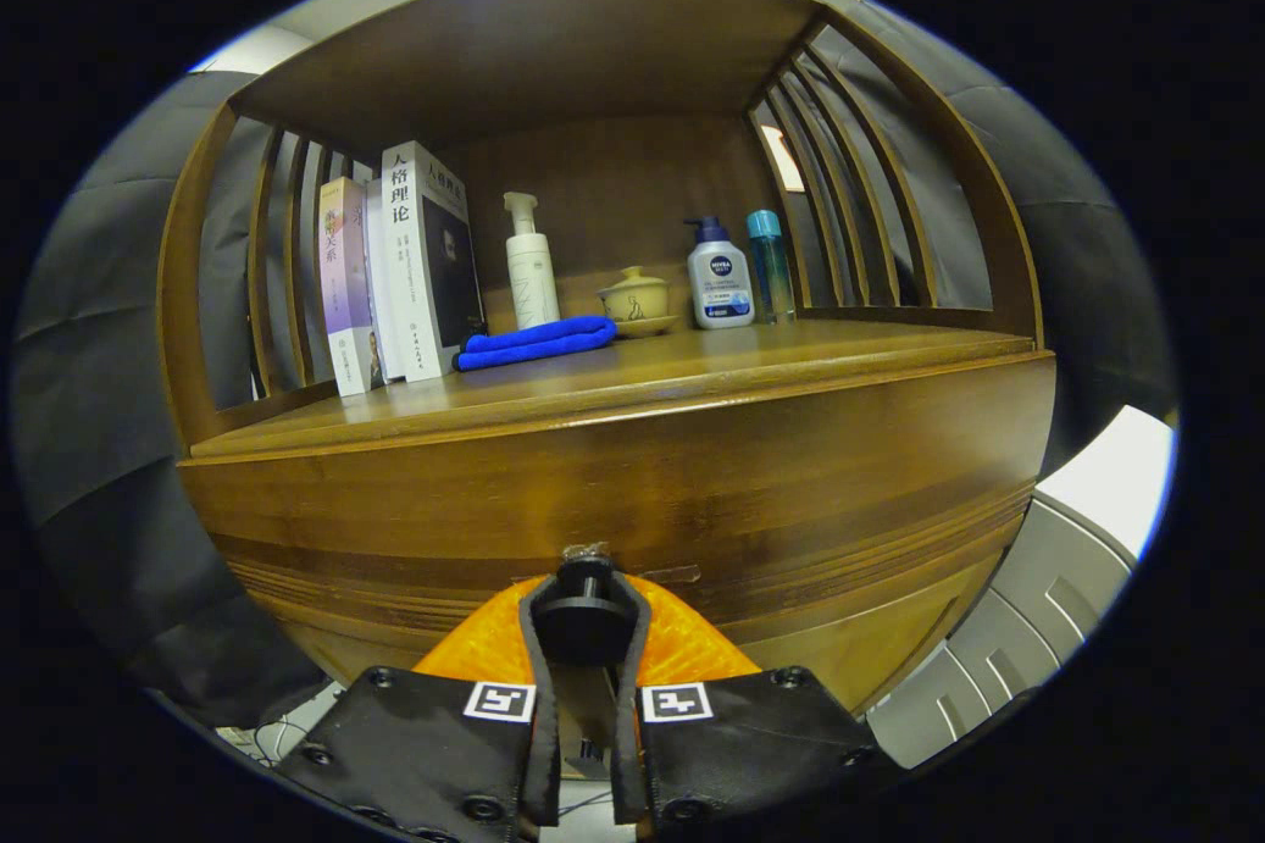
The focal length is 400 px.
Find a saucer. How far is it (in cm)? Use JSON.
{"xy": [631, 328], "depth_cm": 38.2}
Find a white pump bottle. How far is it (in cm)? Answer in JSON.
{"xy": [533, 292], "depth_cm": 36.5}
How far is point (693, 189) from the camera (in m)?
0.419
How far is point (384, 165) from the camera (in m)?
0.257
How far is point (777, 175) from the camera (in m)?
0.371
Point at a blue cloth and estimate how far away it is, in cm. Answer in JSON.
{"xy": [571, 334], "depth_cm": 32.6}
